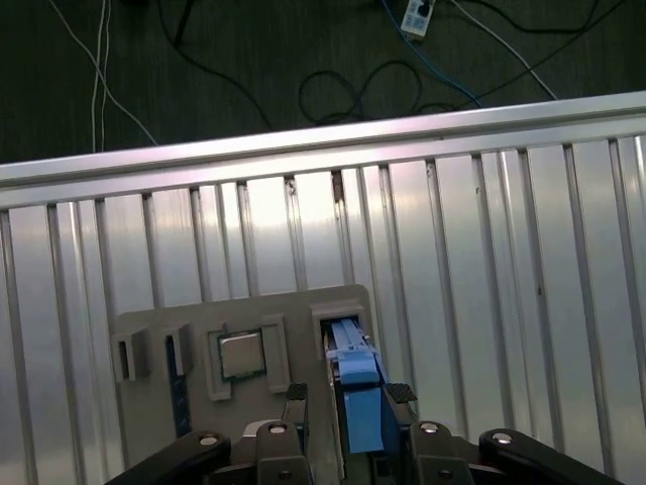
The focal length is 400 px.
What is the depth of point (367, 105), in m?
1.184
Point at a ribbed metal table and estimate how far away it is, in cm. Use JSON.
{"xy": [475, 254], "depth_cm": 33.8}
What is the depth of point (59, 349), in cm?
32.9
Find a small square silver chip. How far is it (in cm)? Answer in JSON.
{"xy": [241, 355], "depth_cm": 31.4}
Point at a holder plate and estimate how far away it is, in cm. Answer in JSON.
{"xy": [253, 308], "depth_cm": 32.4}
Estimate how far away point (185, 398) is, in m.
0.317
